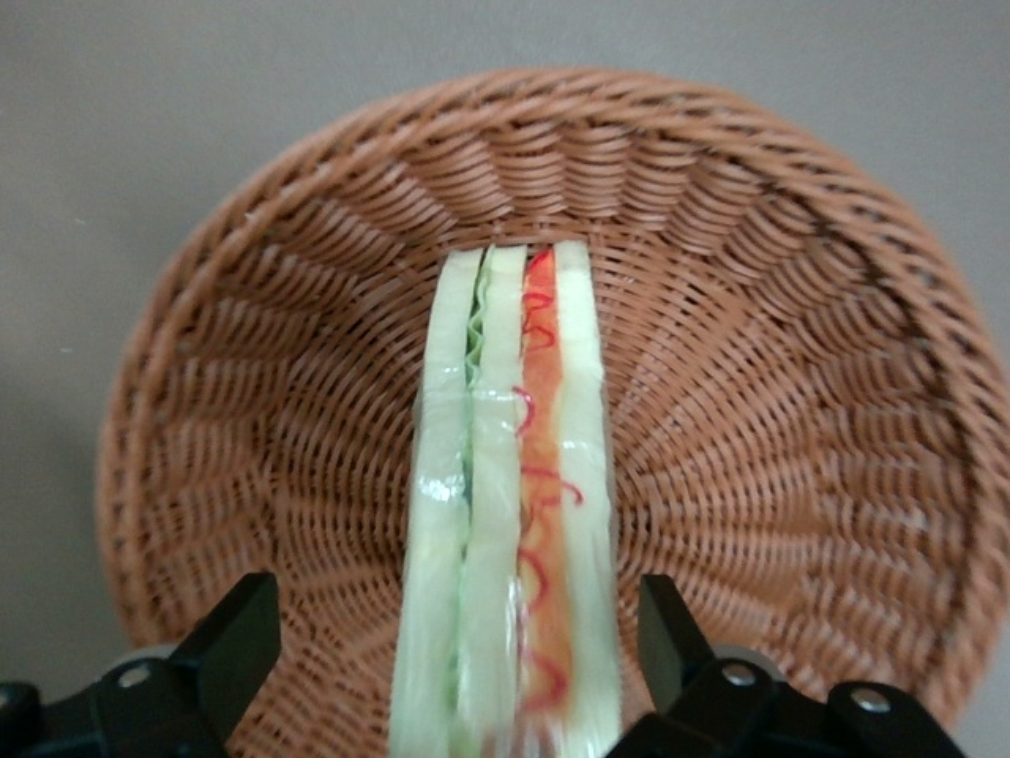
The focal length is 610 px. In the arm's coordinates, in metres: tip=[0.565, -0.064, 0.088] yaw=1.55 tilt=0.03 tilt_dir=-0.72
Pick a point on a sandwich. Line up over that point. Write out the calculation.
Sandwich: at (505, 506)
Where the gripper would land: (463, 583)
Error right in the image ≈ 0.011 m
Error up in the image ≈ 0.026 m
Image right, in the arm's axes = (cos(yaw), sin(yaw)) = (cos(1.55), sin(1.55)) = (0.021, 1.000)
Image up, in the arm's axes = (-sin(yaw), cos(yaw)) = (-1.000, 0.021)
Move = error right * image right + error up * image up = 0.011 * (0.021, 1.000) + 0.026 * (-1.000, 0.021) = (-0.026, 0.012) m
Goal = tip + move = (0.565, -0.064) + (-0.026, 0.012) = (0.539, -0.052) m
Distance to move = sqrt((-0.026)^2 + 0.012^2) = 0.029 m
Lined up before the move (within 0.02 m)? 0.029 >= 0.02, so no
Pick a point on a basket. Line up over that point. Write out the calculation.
Basket: at (789, 315)
Where the gripper would land: (463, 583)
Error right in the image ≈ 0.110 m
Error up in the image ≈ 0.065 m
Image right, in the arm's axes = (cos(yaw), sin(yaw)) = (cos(1.55), sin(1.55)) = (0.021, 1.000)
Image up, in the arm's axes = (-sin(yaw), cos(yaw)) = (-1.000, 0.021)
Move = error right * image right + error up * image up = 0.110 * (0.021, 1.000) + 0.065 * (-1.000, 0.021) = (-0.063, 0.111) m
Goal = tip + move = (0.565, -0.064) + (-0.063, 0.111) = (0.502, 0.047) m
Distance to move = sqrt((-0.063)^2 + 0.111^2) = 0.128 m
Lined up before the move (within 0.02 m)? 0.128 >= 0.02, so no
